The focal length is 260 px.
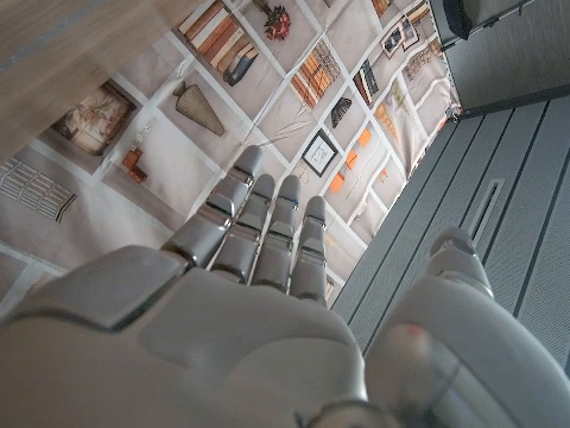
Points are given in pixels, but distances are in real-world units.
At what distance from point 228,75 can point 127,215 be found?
1.305 feet

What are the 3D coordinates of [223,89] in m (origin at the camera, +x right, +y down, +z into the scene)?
(-0.152, -0.290, 0.694)

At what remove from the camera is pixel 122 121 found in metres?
0.594

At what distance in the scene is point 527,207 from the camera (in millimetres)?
1407

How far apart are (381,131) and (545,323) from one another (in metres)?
1.082

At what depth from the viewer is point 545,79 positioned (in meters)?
1.677

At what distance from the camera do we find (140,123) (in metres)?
0.607

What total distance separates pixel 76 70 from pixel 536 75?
2.478 metres

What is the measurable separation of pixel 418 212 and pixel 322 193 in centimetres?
131.7

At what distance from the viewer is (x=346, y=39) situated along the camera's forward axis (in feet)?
2.803

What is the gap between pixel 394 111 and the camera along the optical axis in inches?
39.07

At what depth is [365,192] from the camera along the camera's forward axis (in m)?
0.959

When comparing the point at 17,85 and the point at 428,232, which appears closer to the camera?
the point at 17,85

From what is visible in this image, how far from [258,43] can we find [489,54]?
1974 mm

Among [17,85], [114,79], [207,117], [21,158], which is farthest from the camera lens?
[207,117]

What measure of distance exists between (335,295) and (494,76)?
6.786 feet

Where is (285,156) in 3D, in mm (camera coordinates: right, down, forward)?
(5, -157, 793)

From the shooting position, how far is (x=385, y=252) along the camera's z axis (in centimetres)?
182.9

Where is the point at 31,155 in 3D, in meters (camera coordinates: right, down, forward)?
(-0.472, -0.100, 0.533)

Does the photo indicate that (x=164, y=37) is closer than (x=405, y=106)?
Yes

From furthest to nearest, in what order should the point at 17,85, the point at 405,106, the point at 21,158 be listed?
the point at 405,106, the point at 21,158, the point at 17,85

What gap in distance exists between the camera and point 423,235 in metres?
1.730
